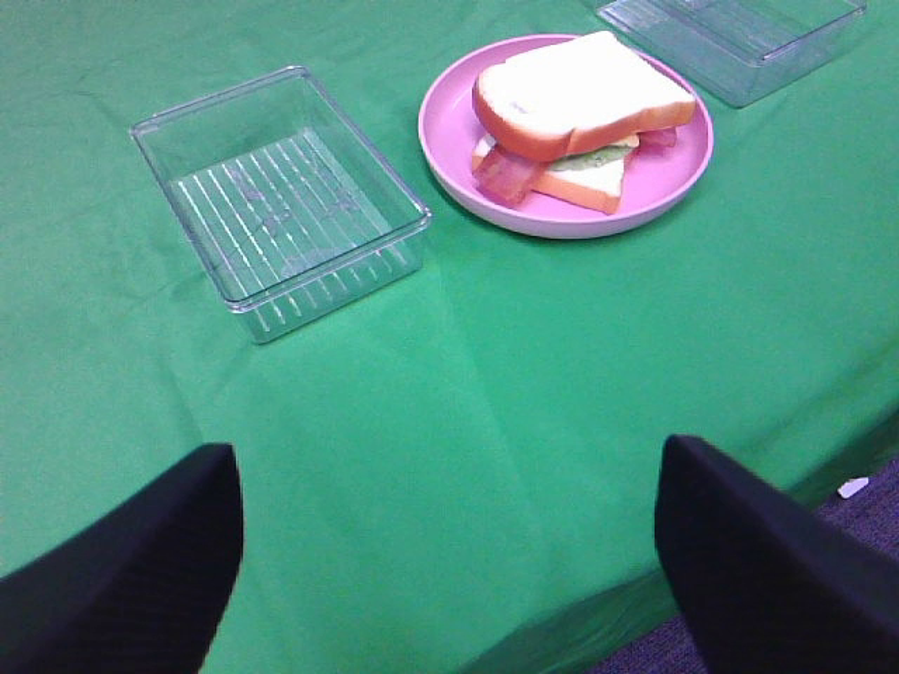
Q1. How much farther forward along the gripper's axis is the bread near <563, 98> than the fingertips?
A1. The forward distance from the fingertips along the gripper's axis to the bread near <563, 98> is 39.3 cm.

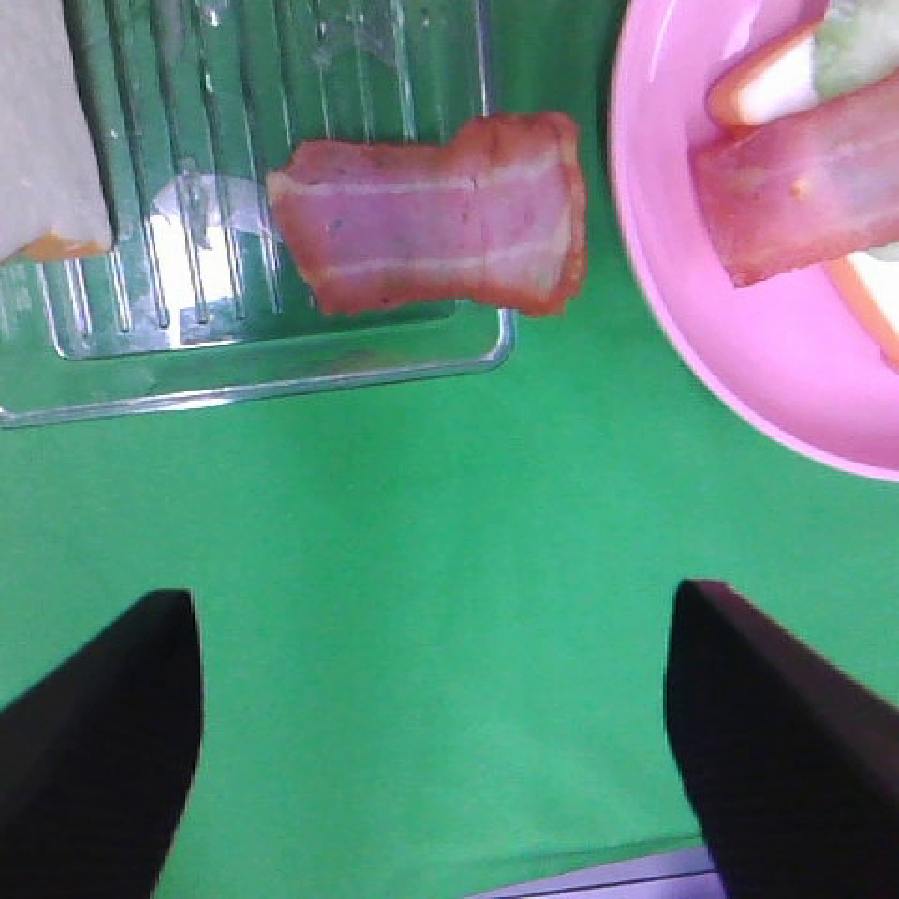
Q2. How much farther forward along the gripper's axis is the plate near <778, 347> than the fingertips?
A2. The forward distance from the fingertips along the gripper's axis to the plate near <778, 347> is 16.8 cm.

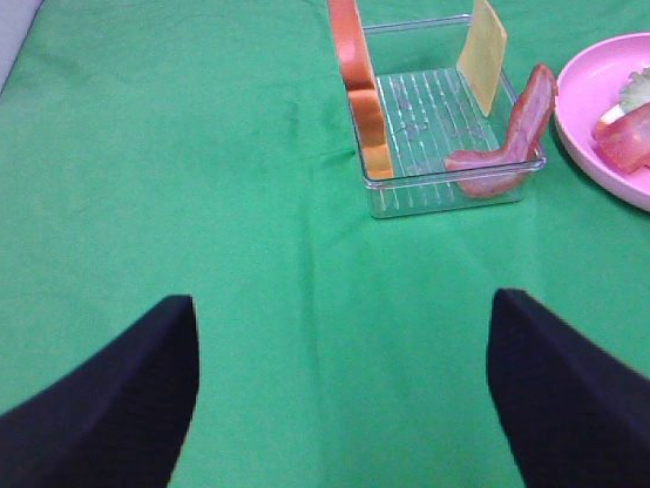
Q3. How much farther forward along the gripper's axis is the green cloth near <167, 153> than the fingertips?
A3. The forward distance from the fingertips along the gripper's axis to the green cloth near <167, 153> is 37.9 cm.

